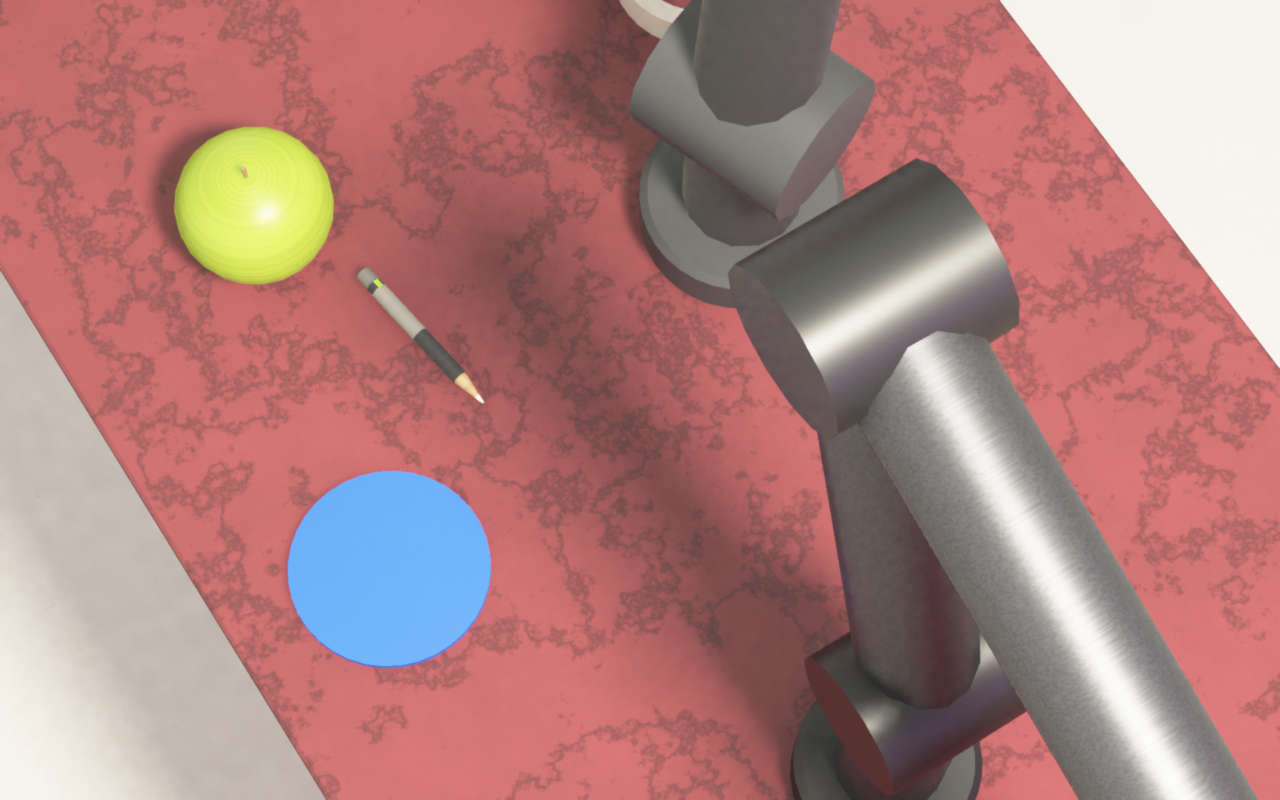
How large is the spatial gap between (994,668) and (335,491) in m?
0.406

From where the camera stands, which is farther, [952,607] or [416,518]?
[416,518]

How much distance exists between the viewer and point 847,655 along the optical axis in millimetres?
1243

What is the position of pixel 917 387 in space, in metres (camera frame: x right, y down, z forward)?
(0.095, -0.004, 0.998)

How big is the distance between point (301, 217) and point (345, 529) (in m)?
0.161

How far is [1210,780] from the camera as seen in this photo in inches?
38.98

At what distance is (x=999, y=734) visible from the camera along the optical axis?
146.0 centimetres

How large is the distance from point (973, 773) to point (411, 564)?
0.303m

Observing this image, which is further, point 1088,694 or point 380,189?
point 380,189

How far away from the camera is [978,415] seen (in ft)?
3.272

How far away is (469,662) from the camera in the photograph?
1.469 meters

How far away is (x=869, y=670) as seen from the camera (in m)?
1.222

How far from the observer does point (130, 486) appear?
2170mm

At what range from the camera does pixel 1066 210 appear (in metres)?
1.555

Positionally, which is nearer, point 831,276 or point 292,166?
point 831,276

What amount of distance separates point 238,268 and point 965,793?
453mm

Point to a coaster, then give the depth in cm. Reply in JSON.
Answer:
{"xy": [389, 569], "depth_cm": 148.1}

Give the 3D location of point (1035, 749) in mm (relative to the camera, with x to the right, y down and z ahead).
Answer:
(199, 175, 1457)
